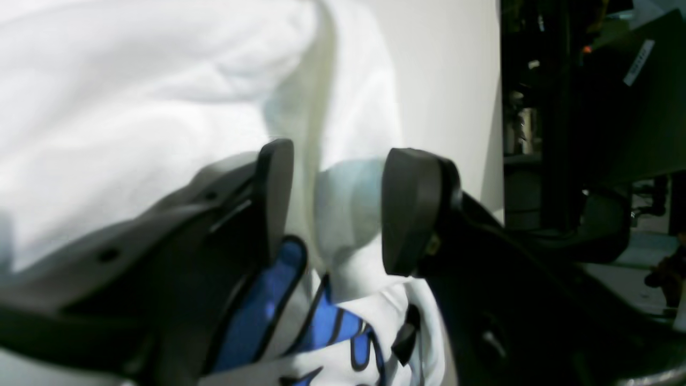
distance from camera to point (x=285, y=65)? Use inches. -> 4.9 inches
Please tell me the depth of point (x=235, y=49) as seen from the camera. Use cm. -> 10.9 centimeters
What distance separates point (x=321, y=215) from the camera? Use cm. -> 13.0 centimeters
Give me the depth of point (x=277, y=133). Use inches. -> 5.0 inches
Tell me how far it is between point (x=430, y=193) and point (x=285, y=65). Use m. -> 0.086 meters
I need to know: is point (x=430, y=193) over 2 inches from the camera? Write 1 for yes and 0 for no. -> 1
